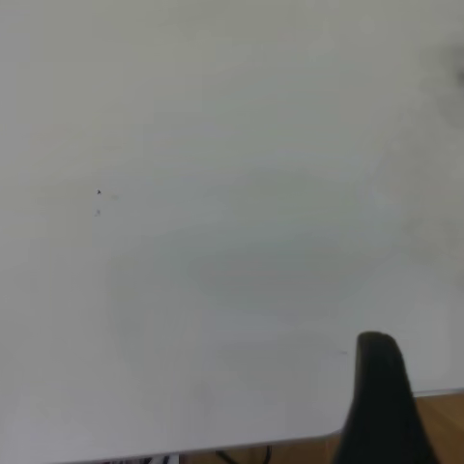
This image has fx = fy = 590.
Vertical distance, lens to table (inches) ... 18
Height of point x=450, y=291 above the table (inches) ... 0
